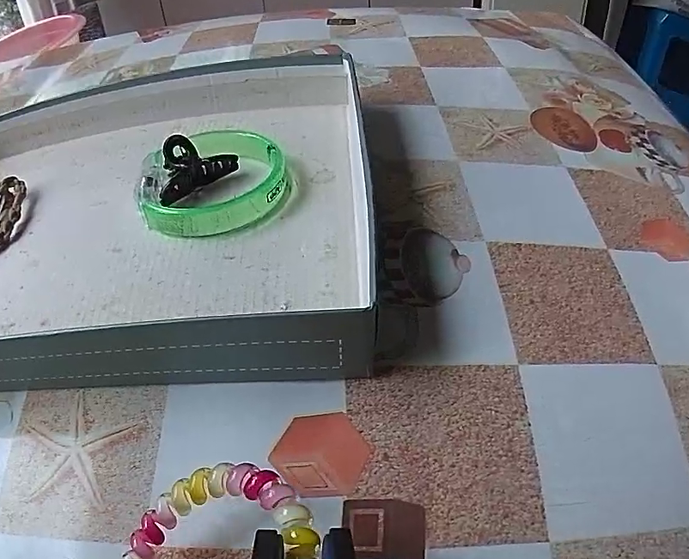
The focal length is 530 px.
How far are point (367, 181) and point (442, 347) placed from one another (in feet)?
0.235

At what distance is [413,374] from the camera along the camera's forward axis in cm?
18.4

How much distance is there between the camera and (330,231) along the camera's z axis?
23.5 cm

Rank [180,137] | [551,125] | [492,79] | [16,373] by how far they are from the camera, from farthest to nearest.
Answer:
[492,79]
[551,125]
[180,137]
[16,373]

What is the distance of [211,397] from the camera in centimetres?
17.8

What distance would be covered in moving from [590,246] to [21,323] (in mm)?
262

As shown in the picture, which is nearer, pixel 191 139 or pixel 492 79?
pixel 191 139

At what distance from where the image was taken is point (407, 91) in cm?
33.9

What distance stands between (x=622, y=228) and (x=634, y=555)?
6.40 inches

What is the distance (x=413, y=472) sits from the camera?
0.517 ft

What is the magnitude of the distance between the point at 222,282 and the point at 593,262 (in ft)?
0.537

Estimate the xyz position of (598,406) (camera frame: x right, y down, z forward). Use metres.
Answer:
(0.093, 0.041, 0.173)

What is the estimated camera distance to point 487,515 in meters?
0.147

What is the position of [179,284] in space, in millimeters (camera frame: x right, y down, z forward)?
(-68, 1, 214)

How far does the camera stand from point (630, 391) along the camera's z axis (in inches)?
6.96

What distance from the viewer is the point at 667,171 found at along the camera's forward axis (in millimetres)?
276

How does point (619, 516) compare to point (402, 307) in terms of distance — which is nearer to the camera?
point (619, 516)

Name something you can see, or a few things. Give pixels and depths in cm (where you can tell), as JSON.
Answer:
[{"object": "green bangle", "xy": [218, 190]}, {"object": "beaded bracelet", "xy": [218, 541]}, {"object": "tray", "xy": [106, 364], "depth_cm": 17.0}]
